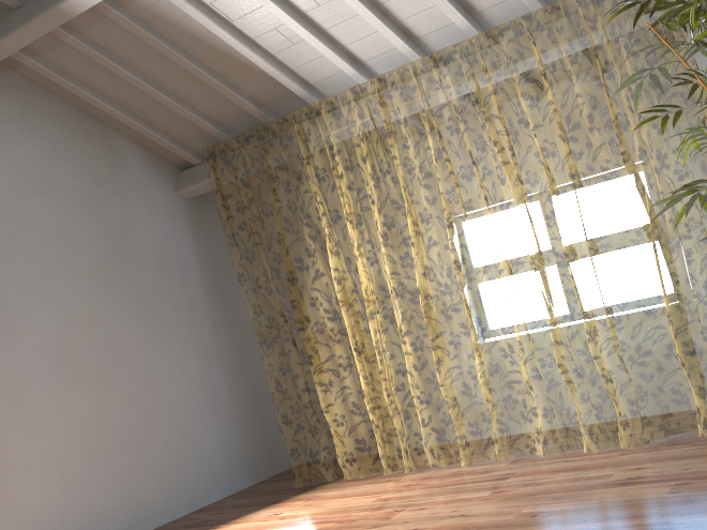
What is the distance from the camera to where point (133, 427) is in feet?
21.6

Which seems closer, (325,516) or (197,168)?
(325,516)

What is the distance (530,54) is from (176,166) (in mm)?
7327

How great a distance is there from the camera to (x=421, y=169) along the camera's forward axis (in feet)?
50.0

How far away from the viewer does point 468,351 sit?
49.0 feet

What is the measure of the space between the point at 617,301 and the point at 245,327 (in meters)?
7.02

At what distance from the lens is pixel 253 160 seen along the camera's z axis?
17204 mm

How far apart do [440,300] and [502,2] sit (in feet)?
31.7

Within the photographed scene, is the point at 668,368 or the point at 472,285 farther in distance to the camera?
the point at 472,285

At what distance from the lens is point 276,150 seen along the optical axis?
16791 mm

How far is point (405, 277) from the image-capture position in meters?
15.6

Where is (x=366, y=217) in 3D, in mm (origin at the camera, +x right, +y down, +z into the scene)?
(225, -804, 16150)

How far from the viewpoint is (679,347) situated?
18.0m

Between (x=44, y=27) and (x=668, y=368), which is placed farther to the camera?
(x=668, y=368)

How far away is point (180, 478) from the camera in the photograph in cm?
684

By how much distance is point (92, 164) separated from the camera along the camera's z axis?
6.82 metres

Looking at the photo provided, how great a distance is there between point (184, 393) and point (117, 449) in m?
0.78

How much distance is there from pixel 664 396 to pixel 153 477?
8.20 meters

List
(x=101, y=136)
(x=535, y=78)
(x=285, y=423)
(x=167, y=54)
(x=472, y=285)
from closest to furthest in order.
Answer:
(x=167, y=54) → (x=101, y=136) → (x=535, y=78) → (x=472, y=285) → (x=285, y=423)

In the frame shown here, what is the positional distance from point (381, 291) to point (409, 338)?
1.03 meters

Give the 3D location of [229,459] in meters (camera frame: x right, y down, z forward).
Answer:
(-0.95, 1.49, 7.29)

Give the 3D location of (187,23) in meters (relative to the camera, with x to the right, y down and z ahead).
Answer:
(-1.05, -1.53, 5.93)

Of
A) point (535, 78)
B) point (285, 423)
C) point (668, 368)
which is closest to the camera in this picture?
point (668, 368)
